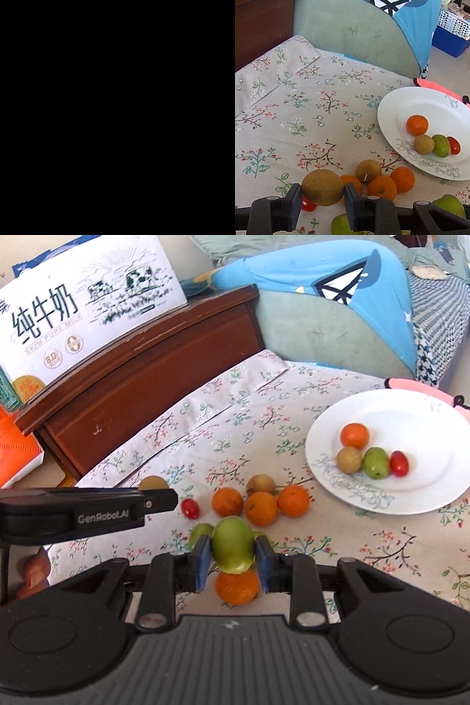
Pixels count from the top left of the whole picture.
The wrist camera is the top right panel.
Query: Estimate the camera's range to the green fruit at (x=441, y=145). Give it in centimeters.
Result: 30.0
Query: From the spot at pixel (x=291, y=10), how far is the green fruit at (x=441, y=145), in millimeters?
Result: 417
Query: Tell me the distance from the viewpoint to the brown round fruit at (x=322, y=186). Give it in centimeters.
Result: 13.9
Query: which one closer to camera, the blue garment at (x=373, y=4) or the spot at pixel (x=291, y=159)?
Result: spot at pixel (x=291, y=159)
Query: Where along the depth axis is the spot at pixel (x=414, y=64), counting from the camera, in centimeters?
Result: 49.6
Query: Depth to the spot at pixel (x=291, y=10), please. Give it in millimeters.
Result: 463
